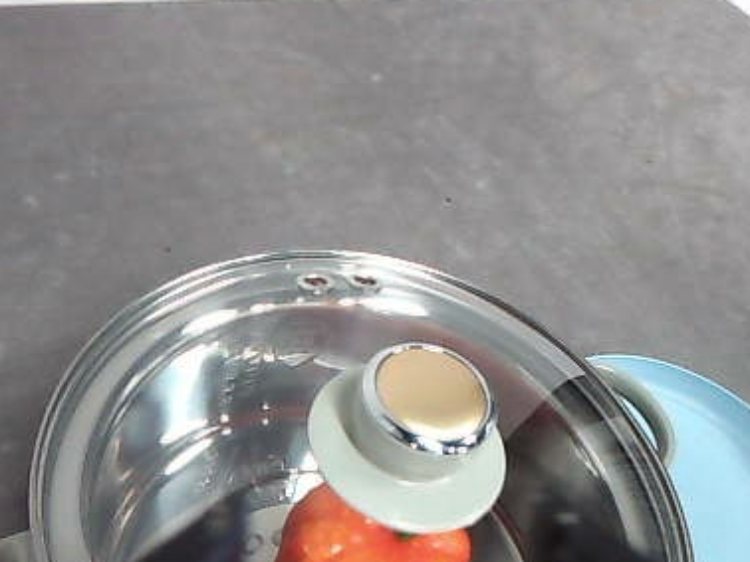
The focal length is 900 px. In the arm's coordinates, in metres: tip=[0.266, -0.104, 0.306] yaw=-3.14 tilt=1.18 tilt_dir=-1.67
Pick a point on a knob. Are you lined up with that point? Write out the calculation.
Knob: pixel (409, 433)
Where the gripper would land if lowered straight down: below the image
Offset right in the image ≈ 0.029 m
Offset up in the image ≈ 0.106 m
Image right, in the arm's axes = (cos(yaw), sin(yaw)) = (cos(-3.14), sin(-3.14)) = (-1.000, -0.002)
Image up, in the arm's axes = (-sin(yaw), cos(yaw)) = (0.002, -1.000)
Move = offset right × image right + offset up × image up = 0.029 × (-1.000, -0.002) + 0.106 × (0.002, -1.000) = (-0.029, -0.106) m
Goal = tip + move = (0.266, -0.104) + (-0.029, -0.106) = (0.237, -0.210) m
Distance to move = √((-0.029)² + (-0.106)²) = 0.110 m
Lined up (within 0.02 m)? 0.110 ≥ 0.02, so no
